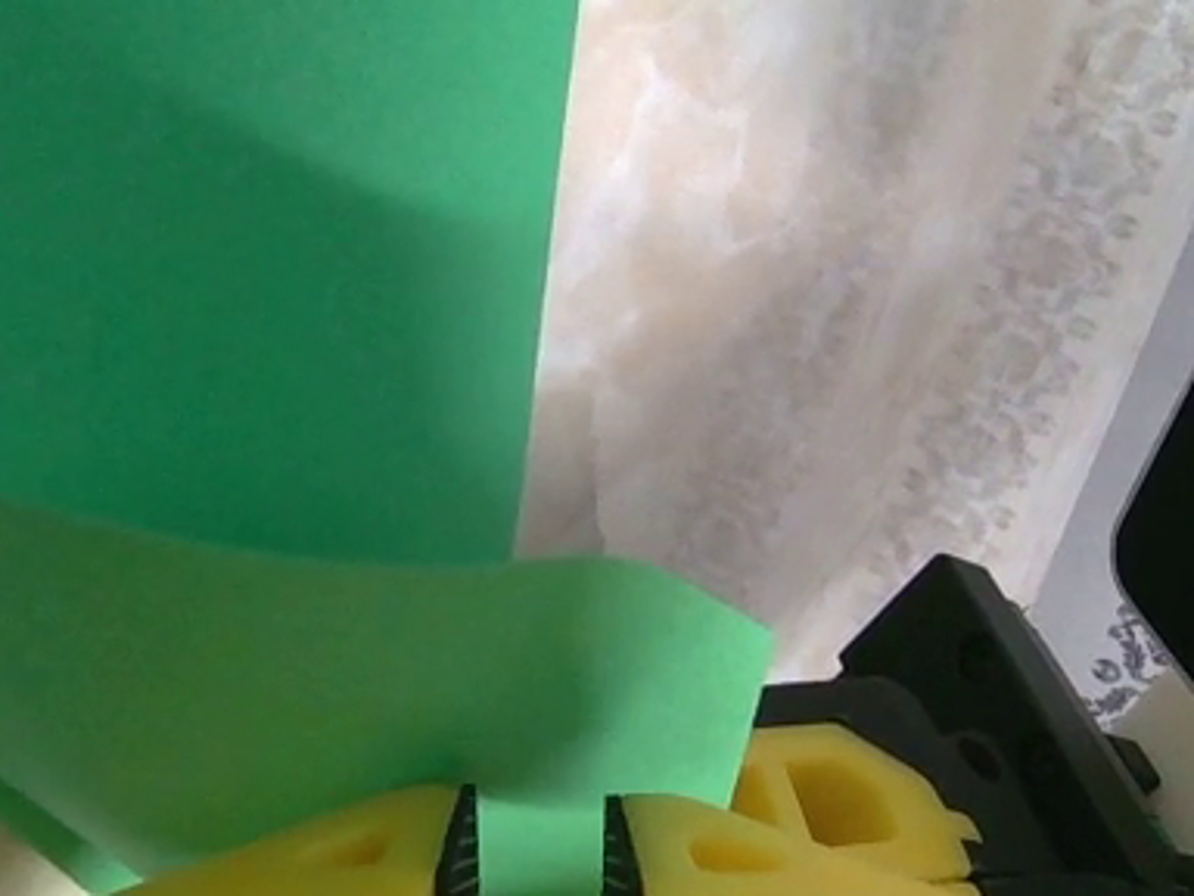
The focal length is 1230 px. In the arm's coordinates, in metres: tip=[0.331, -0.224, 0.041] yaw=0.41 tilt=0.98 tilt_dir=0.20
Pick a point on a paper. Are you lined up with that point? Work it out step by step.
Paper: at (57, 113)
Going straight down, the gripper lands at: (514, 831)
Error right in the image ≈ -0.009 m
Error up in the image ≈ 0.056 m
Image right, in the arm's axes = (cos(yaw), sin(yaw)) = (cos(0.41), sin(0.41)) = (0.917, 0.399)
Image up, in the arm's axes = (-sin(yaw), cos(yaw)) = (-0.399, 0.917)
Move = error right × image right + error up × image up = -0.009 × (0.917, 0.399) + 0.056 × (-0.399, 0.917) = (-0.031, 0.048) m
Target = tip + move = (0.331, -0.224) + (-0.031, 0.048) = (0.300, -0.176) m
Distance to move = √((-0.031)² + 0.048²) = 0.057 m
Lined up (within 0.02 m)? 0.057 ≥ 0.02, so no
